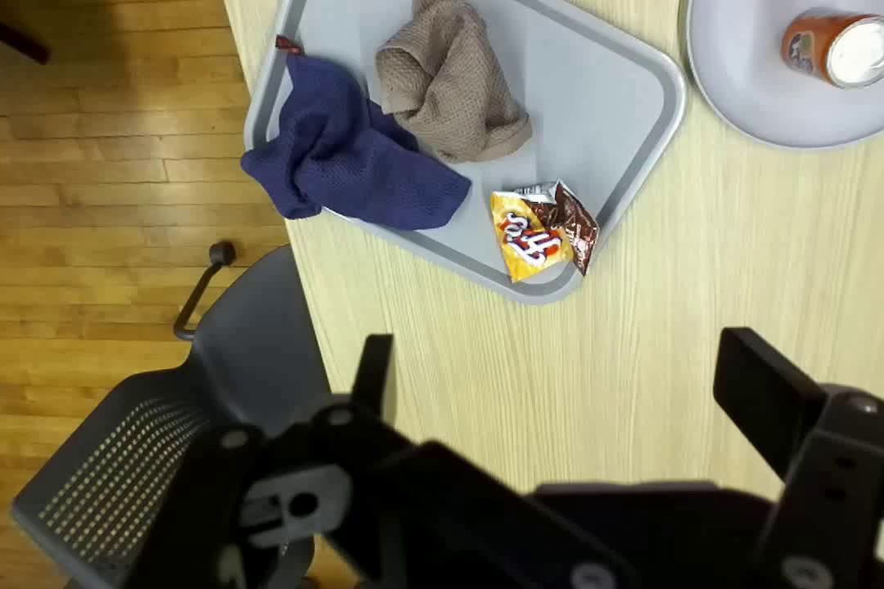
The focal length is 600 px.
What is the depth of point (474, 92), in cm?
55.3
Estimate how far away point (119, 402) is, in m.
1.016
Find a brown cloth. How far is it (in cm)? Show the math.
Pixel: (448, 99)
Edge pixels: (385, 113), (497, 62)
Size in the image = sqrt((497 - 385)^2 + (113 - 62)^2) = 123 px
Real size: about 11.5 cm
Distance from the camera = focal length * real size / size in the image = 600 * 11.5 / 123 = 56.1 cm
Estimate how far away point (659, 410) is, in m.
0.772
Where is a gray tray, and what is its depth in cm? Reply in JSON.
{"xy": [597, 84], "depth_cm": 60.7}
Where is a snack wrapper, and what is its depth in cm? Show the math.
Pixel: (546, 227)
Edge pixels: (498, 240), (595, 223)
Size in the image = sqrt((595 - 498)^2 + (240 - 223)^2) = 98 px
Real size: about 10.8 cm
Distance from the camera = focal length * real size / size in the image = 600 * 10.8 / 98 = 66.1 cm
